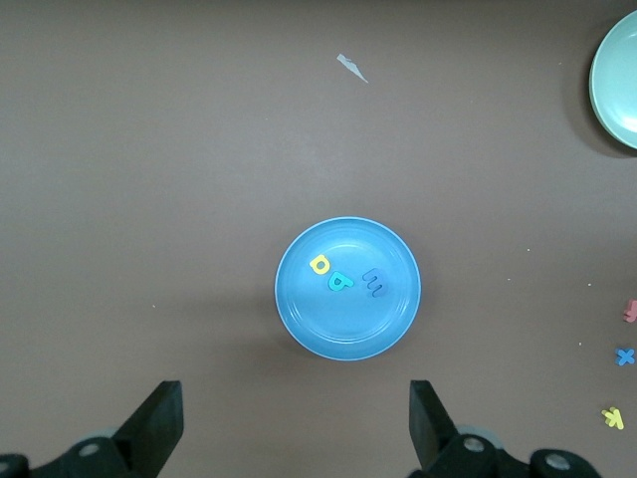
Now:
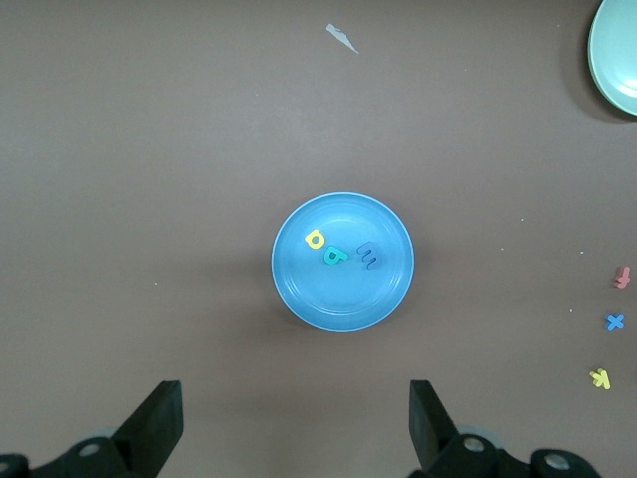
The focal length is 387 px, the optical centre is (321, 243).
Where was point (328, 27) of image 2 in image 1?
[339, 57]
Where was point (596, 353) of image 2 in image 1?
[608, 390]
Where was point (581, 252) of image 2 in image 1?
[589, 284]
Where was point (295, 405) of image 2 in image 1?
[293, 441]
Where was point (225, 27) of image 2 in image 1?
[238, 53]
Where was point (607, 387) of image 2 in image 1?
[621, 427]
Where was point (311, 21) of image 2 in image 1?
[322, 50]
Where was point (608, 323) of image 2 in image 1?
[619, 358]
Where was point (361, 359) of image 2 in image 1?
[365, 392]
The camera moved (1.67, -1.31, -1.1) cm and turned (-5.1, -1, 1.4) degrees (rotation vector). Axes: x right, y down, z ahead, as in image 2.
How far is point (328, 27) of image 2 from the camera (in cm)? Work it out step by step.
Match in image 1: (339, 57)
Lens distortion: small
With the camera's turn undone = (339, 57) rotated by (5.1, 1, -1.4) degrees = (342, 12)
Parallax in y = 12 - 27 = -15 px
Pixels from centre = 12 - 243 = -231 px
Depth = (focal length · move down - pixels from centre · move ahead) / parallax = (387 · (-1.31) - (-231) · (-1.1)) / (-15) = (-506.97 - 254.1) / (-15) = -761.07 / (-15) = 50.7 cm
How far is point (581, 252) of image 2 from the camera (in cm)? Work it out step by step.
Match in image 1: (589, 284)
Lens distortion: small
With the camera's turn undone = (589, 284) rotated by (5.1, 1, -1.4) degrees = (598, 243)
Parallax in x = 598 - 581 = 17 px
Pixels from centre = 598 - 321 = 277 px
Depth = (focal length · move right - pixels from centre · move ahead) / parallax = (387 · 1.67 - 277 · (-1.1)) / 17 = (646.29 - (-304.7)) / 17 = 950.99 / 17 = 55.9 cm
